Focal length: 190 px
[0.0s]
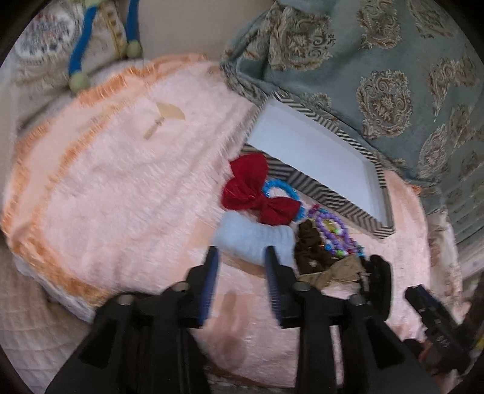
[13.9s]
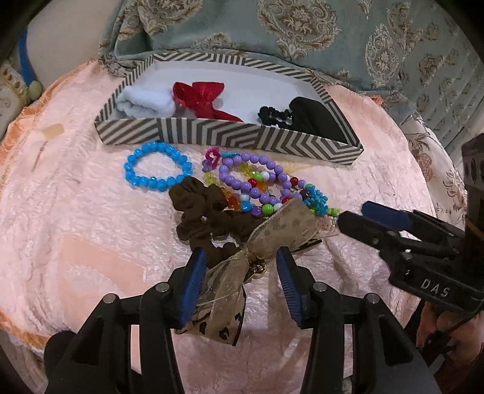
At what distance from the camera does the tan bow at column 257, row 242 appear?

Roughly 11.9 centimeters from the viewpoint.

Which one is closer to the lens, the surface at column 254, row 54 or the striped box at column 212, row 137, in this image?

The striped box at column 212, row 137 is nearer.

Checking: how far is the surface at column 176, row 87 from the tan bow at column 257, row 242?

19.5 centimeters or so.

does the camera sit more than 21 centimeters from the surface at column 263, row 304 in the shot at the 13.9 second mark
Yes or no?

No

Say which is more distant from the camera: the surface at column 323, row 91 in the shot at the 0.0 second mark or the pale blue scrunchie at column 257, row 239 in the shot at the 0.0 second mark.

The surface at column 323, row 91 in the shot at the 0.0 second mark is the farther one.

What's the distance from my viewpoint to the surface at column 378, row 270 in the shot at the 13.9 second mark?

Close to 15.0 centimeters.

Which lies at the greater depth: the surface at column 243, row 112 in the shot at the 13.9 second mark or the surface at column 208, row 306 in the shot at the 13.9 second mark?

I think the surface at column 243, row 112 in the shot at the 13.9 second mark.

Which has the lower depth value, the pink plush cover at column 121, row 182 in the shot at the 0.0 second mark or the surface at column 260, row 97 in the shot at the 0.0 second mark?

The pink plush cover at column 121, row 182 in the shot at the 0.0 second mark is closest.

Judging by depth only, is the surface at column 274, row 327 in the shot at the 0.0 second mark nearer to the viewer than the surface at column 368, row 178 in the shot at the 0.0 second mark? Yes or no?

Yes

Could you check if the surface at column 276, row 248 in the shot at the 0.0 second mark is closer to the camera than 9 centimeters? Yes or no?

No

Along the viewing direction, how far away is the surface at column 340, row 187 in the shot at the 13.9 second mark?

That's 20.2 centimeters.

